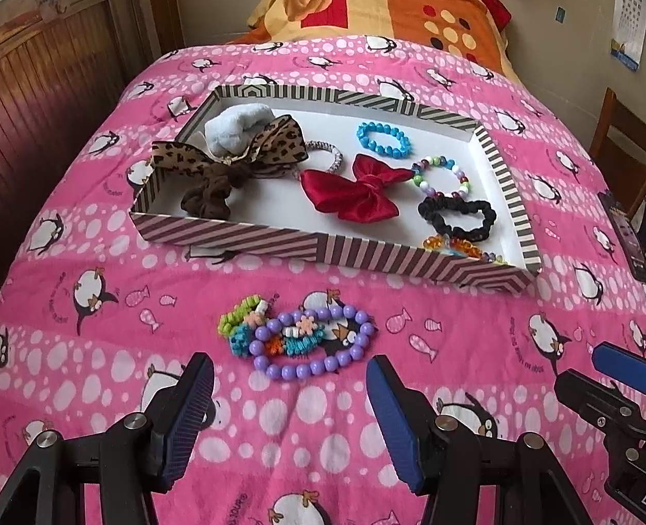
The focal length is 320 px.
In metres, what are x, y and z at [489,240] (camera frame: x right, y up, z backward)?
(0.158, 0.023, -0.272)

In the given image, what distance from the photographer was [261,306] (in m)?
0.207

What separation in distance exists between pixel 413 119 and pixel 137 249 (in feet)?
1.117

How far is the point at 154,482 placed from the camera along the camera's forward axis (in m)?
0.054

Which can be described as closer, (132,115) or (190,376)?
(190,376)

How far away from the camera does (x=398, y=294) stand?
0.763ft

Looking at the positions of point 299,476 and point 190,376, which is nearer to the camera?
point 190,376

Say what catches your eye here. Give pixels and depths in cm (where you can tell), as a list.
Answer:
- striped box (241, 243): 22.8 cm
- small colourful hair tie (241, 319)
- wooden chair (627, 150)
- leopard bow (277, 148): 27.6 cm
- purple bead bracelet (319, 360)
- black scrunchie (458, 216): 28.4 cm

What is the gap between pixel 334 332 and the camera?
21.3 cm

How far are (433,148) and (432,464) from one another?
0.354 meters

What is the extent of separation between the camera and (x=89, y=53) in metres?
0.384

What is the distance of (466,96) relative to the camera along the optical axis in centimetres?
42.2

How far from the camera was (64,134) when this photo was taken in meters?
0.391

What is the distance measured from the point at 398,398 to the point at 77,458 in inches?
3.76

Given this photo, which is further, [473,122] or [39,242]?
[473,122]

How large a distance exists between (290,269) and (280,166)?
0.352ft

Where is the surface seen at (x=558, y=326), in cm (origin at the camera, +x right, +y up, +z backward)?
(22.0, -5.3, -22.9)

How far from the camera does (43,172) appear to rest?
35.6 centimetres
